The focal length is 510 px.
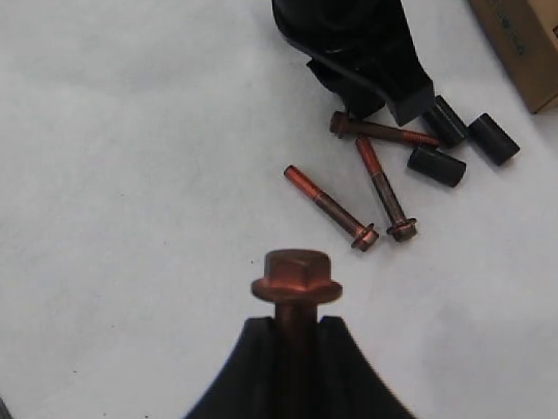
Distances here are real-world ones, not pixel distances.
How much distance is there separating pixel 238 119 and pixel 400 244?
0.452 feet

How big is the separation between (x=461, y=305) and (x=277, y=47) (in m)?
0.22

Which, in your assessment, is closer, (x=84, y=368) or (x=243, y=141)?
(x=84, y=368)

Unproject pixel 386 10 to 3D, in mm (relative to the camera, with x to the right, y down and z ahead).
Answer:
(50, -92, 236)

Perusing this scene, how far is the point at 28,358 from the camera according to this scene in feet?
1.02

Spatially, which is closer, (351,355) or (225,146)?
(351,355)

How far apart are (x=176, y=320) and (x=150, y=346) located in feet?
0.07

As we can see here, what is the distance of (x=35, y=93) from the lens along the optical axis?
354 mm

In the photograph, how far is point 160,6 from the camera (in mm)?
373

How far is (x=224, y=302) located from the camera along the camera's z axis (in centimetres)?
32.3

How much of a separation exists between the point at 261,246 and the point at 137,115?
0.12m

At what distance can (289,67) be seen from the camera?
0.36 metres

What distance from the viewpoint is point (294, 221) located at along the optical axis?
33.6 cm

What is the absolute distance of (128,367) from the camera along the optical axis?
1.025ft

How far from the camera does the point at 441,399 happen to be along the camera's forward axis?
0.31 meters

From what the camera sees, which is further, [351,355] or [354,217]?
[354,217]

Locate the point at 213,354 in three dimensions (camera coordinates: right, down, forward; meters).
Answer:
(-0.040, 0.088, 0.315)

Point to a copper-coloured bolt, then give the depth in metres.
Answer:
(295, 282), 0.107 metres
